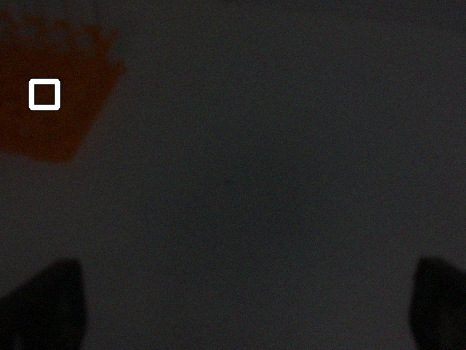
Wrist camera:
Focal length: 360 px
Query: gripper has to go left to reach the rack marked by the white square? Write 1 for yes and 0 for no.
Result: 1
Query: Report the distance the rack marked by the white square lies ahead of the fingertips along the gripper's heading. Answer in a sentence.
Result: The gripper's remaining advance to be level with the rack marked by the white square is 0.270 m.
